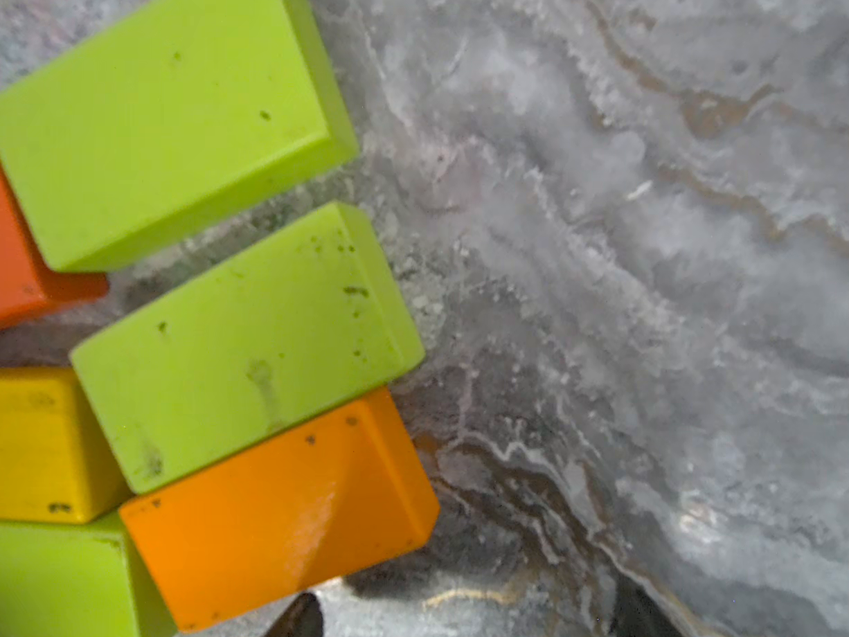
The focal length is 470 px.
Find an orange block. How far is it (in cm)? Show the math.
Pixel: (315, 504)
Edges: (252, 447), (314, 584)
Apparent size = √((314 - 252)² + (584 - 447)²) = 150 px
Actual size ≈ 2.6 cm
Distance = focal length × actual size / apparent size = 470 × 2.6 / 150 = 8.1 cm
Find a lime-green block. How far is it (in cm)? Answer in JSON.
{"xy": [33, 590], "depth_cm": 9.4}
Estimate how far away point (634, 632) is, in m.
0.085
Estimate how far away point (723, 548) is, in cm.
9.2
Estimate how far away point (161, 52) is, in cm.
7.6
